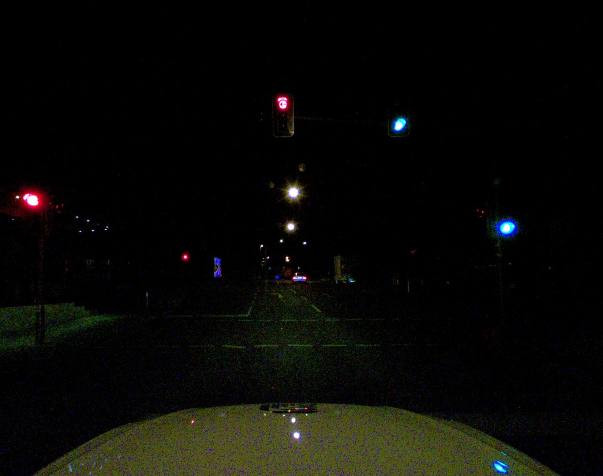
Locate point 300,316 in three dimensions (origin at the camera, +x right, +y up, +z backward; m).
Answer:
(-0.04, -2.68, -12.10)

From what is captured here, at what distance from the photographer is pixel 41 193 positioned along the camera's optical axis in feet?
25.6

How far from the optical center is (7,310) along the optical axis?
8.07 m

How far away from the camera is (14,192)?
7.25m

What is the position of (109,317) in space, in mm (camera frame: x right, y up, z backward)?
(-6248, -2576, -11107)

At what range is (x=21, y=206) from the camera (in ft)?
27.6

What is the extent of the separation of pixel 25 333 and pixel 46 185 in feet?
12.3

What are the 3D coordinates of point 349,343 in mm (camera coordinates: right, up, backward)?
(1021, -2203, -7378)

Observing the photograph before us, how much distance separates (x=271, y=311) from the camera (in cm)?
1359

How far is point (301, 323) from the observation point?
10336mm

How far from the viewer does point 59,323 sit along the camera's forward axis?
9.78 m

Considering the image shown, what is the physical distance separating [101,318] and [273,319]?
5.55 meters

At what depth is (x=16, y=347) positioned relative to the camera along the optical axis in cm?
676

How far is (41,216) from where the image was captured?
24.3 ft
